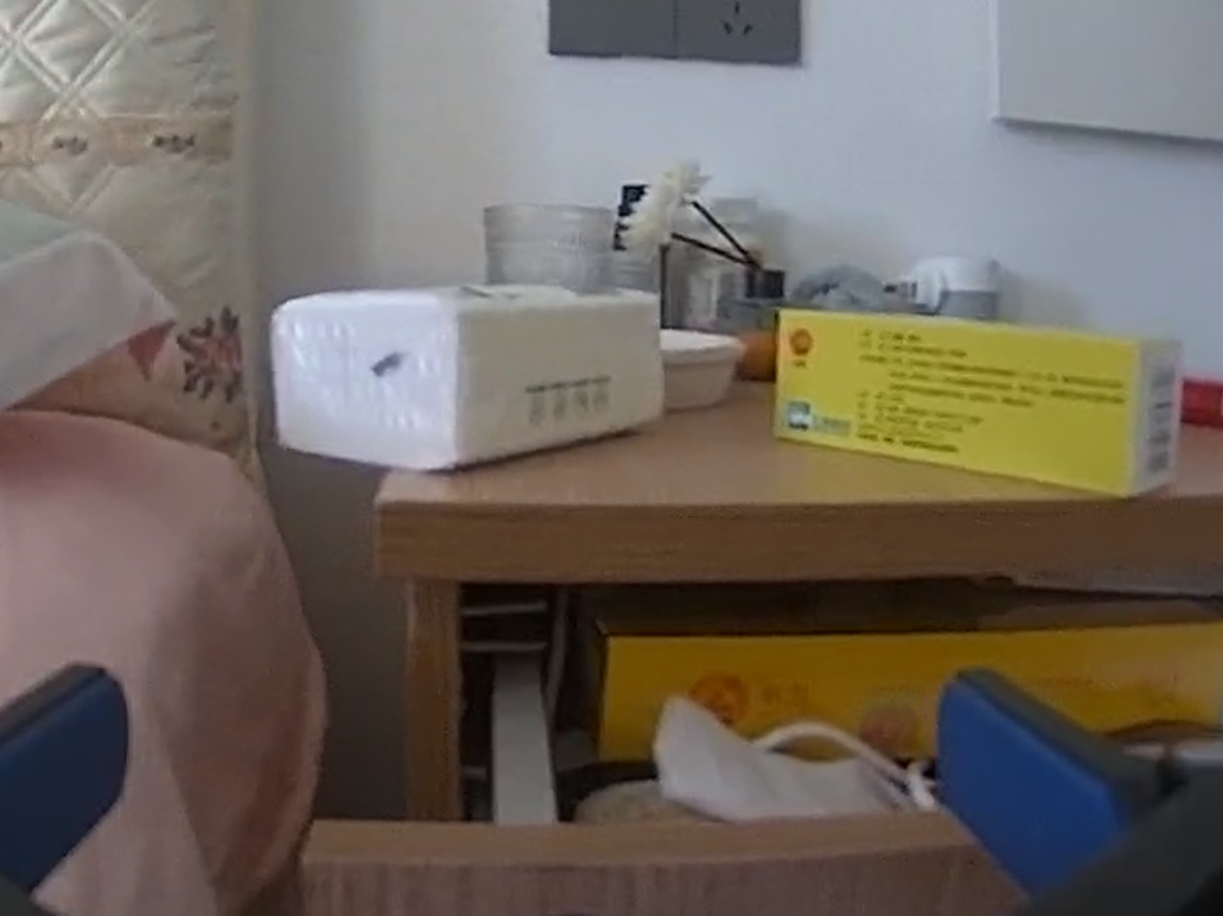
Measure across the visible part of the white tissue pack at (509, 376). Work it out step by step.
Actual size: about 16.0 cm
Edges: (273, 387), (663, 369)
Size in pixels = sqrt((663 - 273)^2 + (387 - 369)^2) = 390 px
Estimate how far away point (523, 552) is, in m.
0.384
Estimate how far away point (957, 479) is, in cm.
42.2
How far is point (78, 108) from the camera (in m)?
0.659
